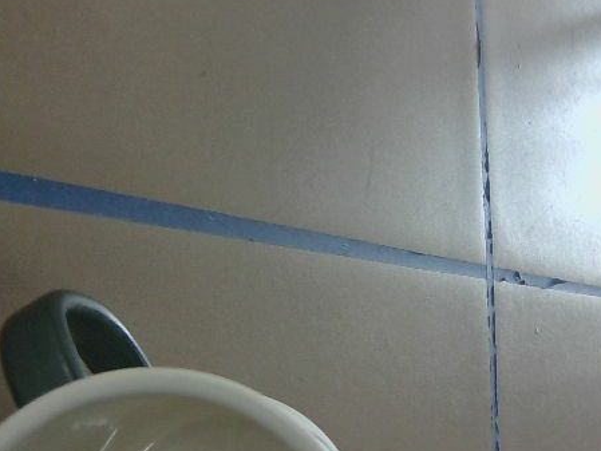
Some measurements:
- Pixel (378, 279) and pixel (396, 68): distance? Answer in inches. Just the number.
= 5.3
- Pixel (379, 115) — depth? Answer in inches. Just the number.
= 14.5
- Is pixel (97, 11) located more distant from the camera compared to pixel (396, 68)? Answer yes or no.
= no
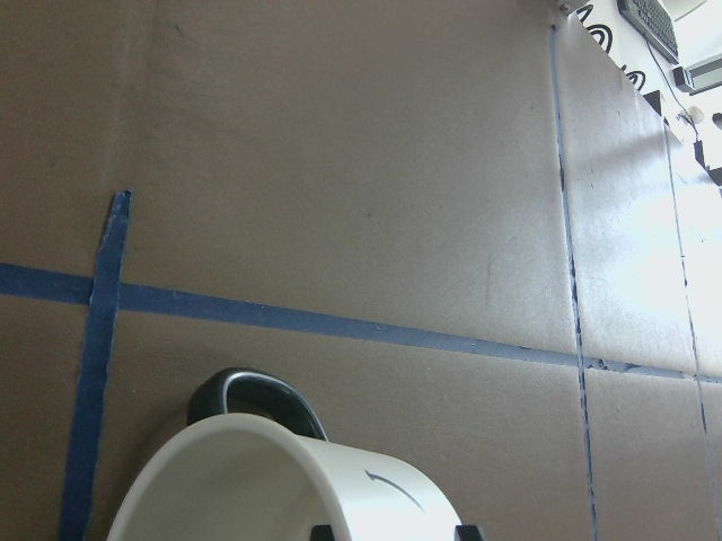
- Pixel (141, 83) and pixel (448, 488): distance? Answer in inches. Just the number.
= 10.4
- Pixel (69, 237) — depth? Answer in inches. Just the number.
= 7.2
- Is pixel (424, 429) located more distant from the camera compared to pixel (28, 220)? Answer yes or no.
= yes
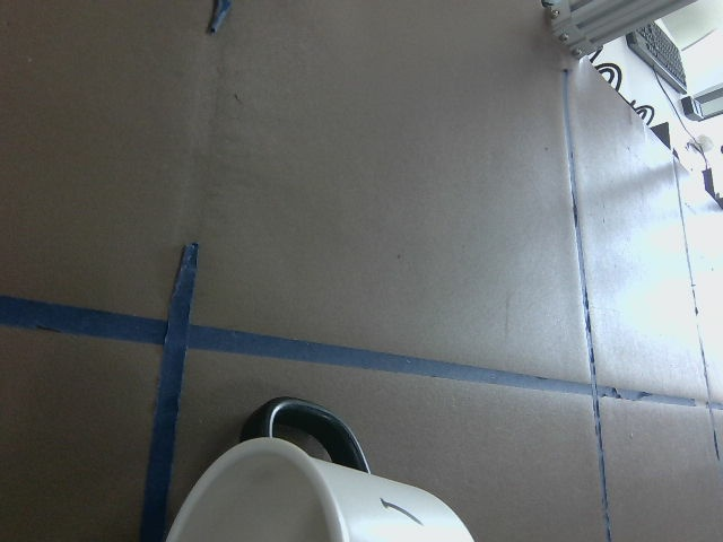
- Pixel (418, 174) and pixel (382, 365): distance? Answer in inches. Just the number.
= 5.2
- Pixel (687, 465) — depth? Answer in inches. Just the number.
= 24.4
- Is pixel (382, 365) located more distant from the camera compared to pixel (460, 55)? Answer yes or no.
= no
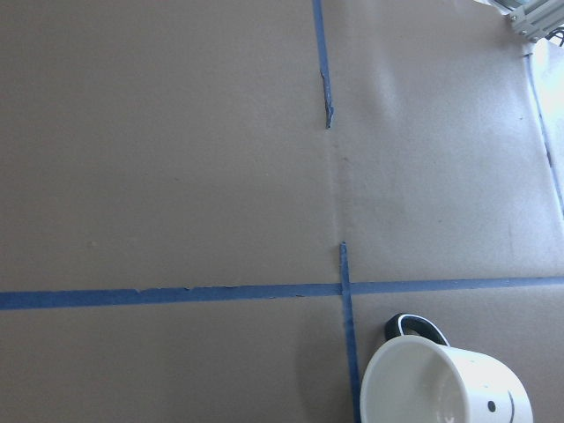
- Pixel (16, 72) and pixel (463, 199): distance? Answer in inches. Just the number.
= 17.4
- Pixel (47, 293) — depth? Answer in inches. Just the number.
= 9.2
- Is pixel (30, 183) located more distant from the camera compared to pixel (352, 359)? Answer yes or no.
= no
